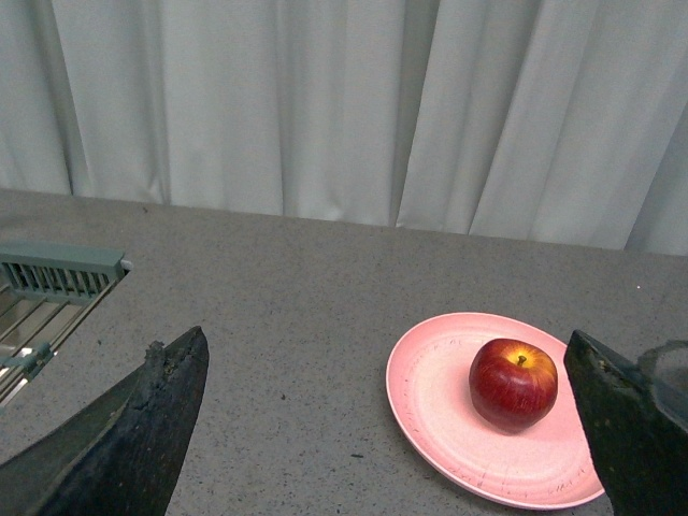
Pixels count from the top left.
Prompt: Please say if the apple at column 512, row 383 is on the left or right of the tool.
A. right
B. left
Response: A. right

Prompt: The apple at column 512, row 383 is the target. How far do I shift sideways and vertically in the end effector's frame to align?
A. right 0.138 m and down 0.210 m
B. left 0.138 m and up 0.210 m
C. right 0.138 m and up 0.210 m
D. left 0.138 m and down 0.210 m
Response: A. right 0.138 m and down 0.210 m

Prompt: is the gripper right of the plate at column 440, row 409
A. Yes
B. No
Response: B. No

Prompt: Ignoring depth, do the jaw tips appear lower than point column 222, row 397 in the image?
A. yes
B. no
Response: B. no

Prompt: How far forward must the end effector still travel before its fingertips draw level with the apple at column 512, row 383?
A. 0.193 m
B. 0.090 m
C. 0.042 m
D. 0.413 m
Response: A. 0.193 m

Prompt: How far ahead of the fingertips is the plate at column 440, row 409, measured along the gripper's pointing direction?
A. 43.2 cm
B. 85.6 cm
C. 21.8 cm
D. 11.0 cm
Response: C. 21.8 cm

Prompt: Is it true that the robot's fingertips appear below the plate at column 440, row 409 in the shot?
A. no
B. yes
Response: A. no

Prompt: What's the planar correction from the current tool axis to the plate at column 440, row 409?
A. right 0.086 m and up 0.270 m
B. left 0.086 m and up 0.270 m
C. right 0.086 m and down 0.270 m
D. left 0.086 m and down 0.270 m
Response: C. right 0.086 m and down 0.270 m

